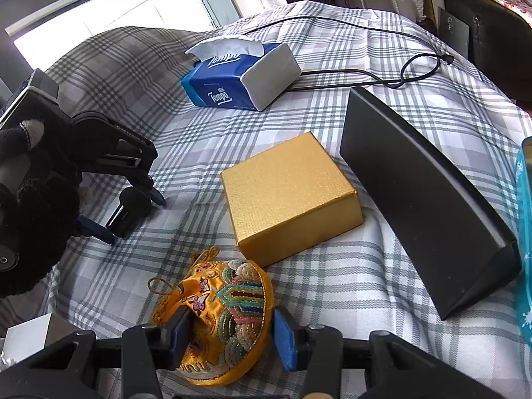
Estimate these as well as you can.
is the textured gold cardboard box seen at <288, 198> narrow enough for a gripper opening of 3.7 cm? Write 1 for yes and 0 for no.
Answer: 0
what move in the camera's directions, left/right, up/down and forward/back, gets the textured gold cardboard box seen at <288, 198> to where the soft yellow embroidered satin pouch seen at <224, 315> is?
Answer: left: 4.1 cm, down: 6.1 cm, back: 6.5 cm
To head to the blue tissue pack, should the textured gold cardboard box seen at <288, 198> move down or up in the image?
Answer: up
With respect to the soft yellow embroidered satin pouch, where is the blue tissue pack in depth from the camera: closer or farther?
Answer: farther
